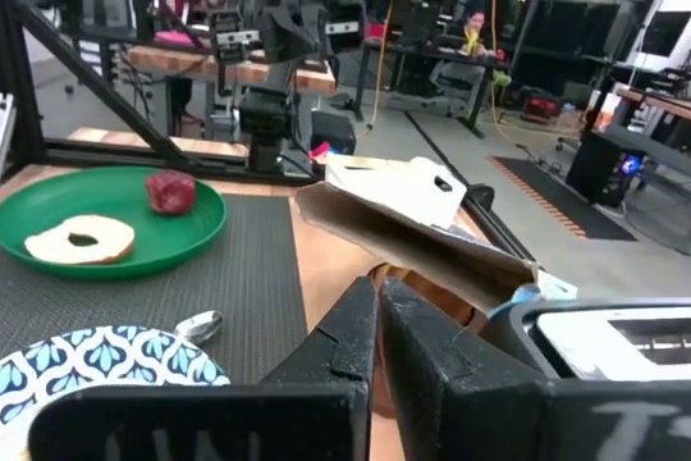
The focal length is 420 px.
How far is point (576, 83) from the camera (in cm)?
427.9
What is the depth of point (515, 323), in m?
0.208
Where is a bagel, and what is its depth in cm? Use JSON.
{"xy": [50, 247], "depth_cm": 45.4}
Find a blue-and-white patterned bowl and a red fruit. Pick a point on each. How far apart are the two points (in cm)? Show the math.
Blue-and-white patterned bowl: at (115, 356), depth ≈ 32.9 cm
Red fruit: at (170, 185), depth ≈ 57.0 cm
Gap across the image ≈ 17.1 cm
Depth gap = 57.0 - 32.9 = 24.1 cm
Straight-line distance = sqrt(gap across the image^2 + depth gap^2) = sqrt(17.1^2 + 24.1^2) = 29.6 cm
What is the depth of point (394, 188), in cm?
64.2
